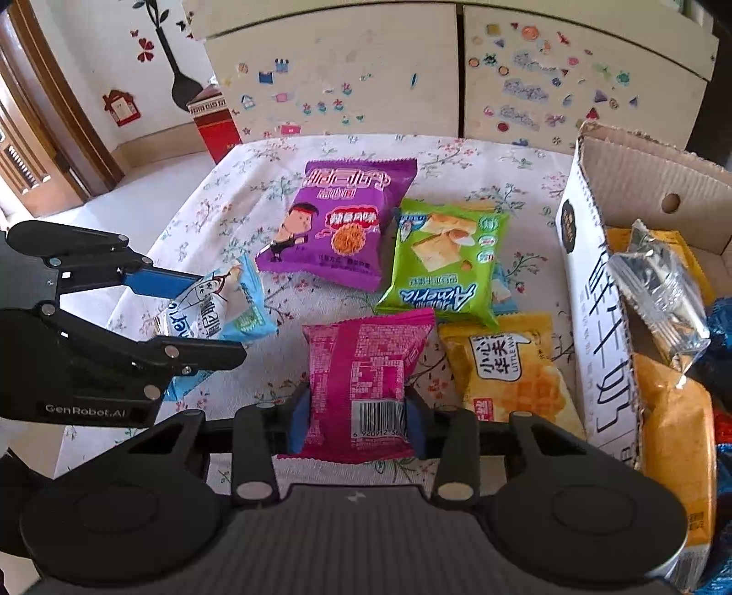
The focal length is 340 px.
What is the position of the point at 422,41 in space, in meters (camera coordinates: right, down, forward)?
(0.060, -0.240, 0.227)

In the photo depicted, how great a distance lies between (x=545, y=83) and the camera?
224 mm

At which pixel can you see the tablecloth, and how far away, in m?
(229,202), 0.296 m

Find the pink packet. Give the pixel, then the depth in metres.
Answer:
(362, 385), 0.130 metres

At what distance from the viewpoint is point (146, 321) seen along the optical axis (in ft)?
0.766

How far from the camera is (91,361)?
10.1cm

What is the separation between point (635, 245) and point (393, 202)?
167mm

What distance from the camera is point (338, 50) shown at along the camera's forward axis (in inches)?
9.92

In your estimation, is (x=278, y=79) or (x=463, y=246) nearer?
(x=463, y=246)

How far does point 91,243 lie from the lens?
150 millimetres

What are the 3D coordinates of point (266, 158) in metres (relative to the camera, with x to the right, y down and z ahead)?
(-0.097, -0.168, 0.337)

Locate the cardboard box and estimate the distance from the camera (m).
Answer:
(590, 284), 0.148 m

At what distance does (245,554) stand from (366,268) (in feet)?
0.580

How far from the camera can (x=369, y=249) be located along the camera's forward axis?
204mm

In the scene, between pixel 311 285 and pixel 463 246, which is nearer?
pixel 463 246

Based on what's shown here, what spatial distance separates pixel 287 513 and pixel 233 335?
12.9 centimetres

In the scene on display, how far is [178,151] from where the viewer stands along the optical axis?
98.9 cm

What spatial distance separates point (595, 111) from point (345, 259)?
0.947 ft

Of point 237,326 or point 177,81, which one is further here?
point 177,81

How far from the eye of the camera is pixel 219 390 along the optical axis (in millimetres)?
194
